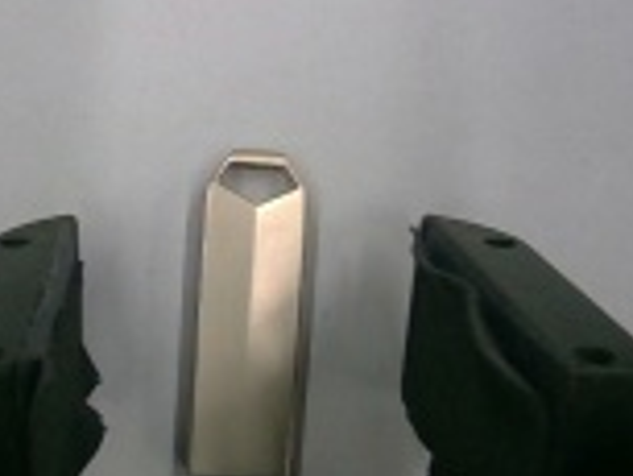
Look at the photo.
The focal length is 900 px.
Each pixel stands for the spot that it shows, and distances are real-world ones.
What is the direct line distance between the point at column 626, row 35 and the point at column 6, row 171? It comes to 79 mm.
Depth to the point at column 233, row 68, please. Close to 112 mm.
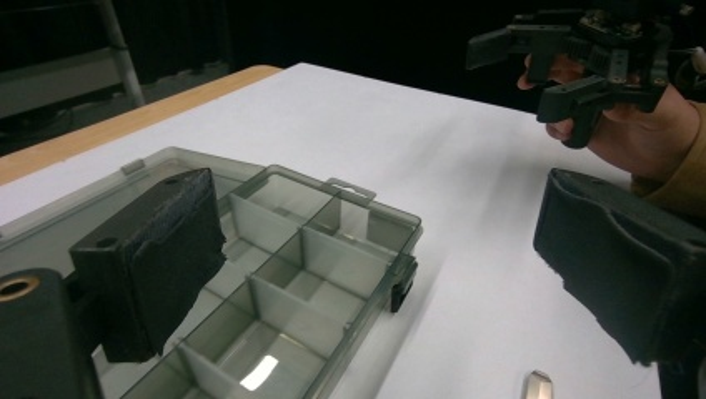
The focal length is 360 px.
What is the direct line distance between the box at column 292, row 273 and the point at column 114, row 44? It comes to 1823 mm.
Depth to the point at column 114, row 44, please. Close to 1573 mm.
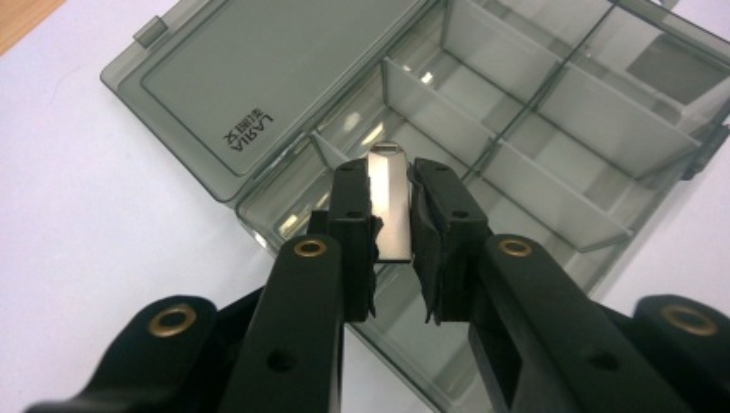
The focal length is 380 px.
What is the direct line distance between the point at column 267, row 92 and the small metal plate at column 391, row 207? It comes to 143 mm.
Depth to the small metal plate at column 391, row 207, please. Close to 97 mm.
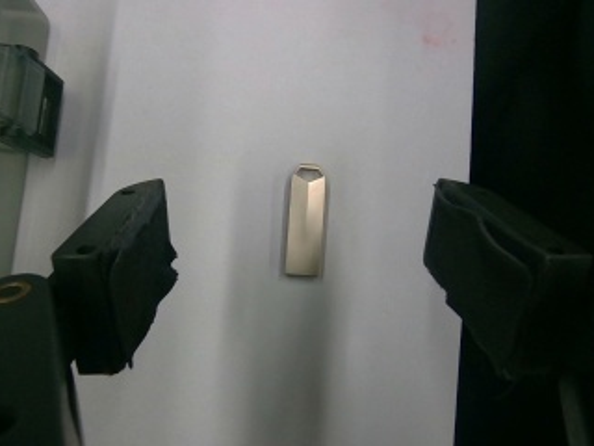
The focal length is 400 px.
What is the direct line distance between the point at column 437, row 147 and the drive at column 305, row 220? It comes to 56 mm.
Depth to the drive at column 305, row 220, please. Close to 141 mm.
